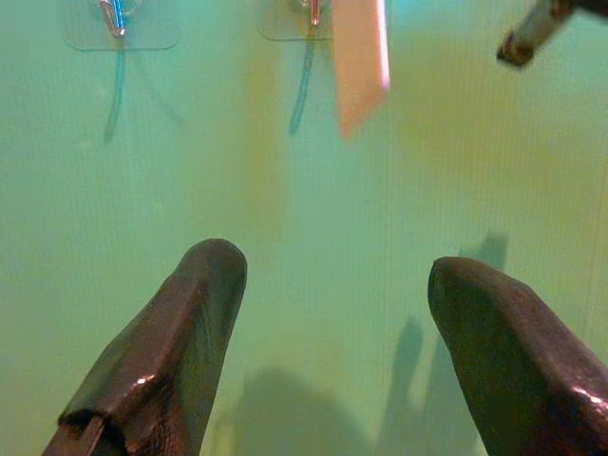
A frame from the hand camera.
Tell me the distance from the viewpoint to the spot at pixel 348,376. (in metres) 0.232 m
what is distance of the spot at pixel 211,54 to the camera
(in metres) 0.196 m
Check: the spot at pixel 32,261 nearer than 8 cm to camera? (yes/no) No
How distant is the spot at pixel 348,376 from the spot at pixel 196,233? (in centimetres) 12.3 cm
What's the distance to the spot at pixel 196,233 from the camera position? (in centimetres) 21.0 cm
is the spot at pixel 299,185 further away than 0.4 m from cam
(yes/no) No
